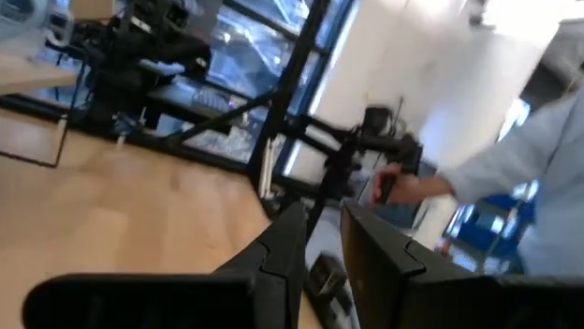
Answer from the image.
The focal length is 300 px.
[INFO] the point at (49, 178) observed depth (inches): 16.8
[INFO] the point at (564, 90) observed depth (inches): 112.8
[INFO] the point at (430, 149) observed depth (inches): 99.0
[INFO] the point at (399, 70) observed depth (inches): 94.3
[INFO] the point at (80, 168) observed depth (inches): 19.4
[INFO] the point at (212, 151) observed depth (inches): 31.0
